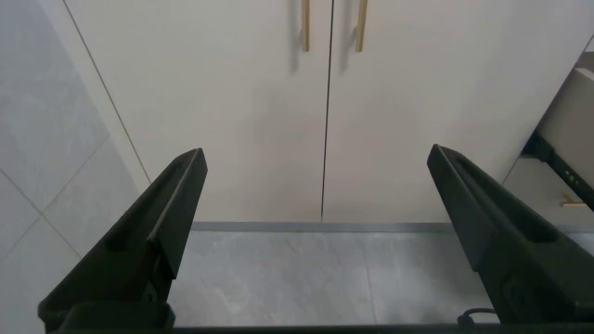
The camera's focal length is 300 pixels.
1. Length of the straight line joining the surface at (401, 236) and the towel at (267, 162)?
not in the image
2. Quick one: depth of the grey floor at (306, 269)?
approx. 83.7 cm
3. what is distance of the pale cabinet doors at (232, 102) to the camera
approx. 58.0 cm
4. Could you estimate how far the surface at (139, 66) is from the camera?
approx. 53.2 cm
